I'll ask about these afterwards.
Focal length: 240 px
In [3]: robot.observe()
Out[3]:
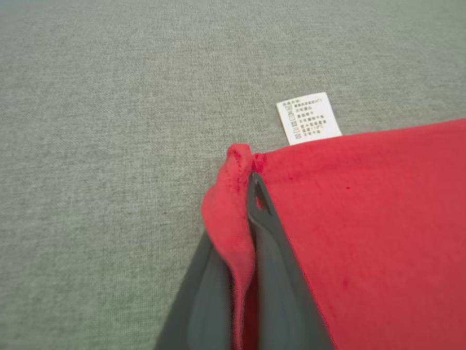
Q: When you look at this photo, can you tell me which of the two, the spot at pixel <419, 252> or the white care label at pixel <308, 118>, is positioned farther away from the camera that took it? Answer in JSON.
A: {"value": "white care label at pixel <308, 118>"}
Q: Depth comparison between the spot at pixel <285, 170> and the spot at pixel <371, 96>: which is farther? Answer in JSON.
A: {"value": "spot at pixel <371, 96>"}
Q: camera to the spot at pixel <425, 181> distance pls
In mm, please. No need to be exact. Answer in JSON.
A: {"value_mm": 99}
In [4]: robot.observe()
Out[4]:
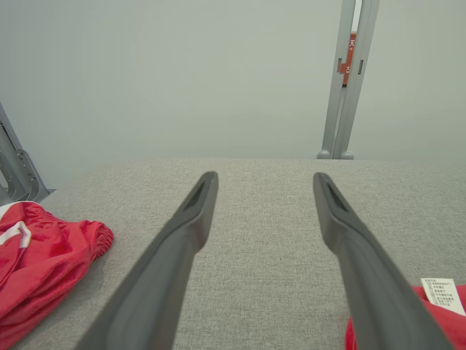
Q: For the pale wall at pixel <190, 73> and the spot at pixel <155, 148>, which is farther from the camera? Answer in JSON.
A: {"value": "spot at pixel <155, 148>"}
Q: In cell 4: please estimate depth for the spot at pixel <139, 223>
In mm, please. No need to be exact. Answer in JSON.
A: {"value_mm": 296}
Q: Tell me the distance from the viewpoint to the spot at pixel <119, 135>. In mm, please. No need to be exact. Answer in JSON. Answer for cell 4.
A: {"value_mm": 763}
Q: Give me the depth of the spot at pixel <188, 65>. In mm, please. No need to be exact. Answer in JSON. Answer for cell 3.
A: {"value_mm": 131}
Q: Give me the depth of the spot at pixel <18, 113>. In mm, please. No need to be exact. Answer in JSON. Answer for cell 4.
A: {"value_mm": 758}
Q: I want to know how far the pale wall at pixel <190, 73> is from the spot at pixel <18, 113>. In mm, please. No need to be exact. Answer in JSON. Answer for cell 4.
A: {"value_mm": 559}
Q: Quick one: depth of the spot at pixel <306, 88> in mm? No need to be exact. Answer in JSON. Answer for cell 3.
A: {"value_mm": 124}
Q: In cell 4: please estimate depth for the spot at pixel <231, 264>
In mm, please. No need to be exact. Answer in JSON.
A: {"value_mm": 233}
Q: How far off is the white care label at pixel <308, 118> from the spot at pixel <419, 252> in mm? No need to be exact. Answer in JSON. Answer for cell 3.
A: {"value_mm": 71}
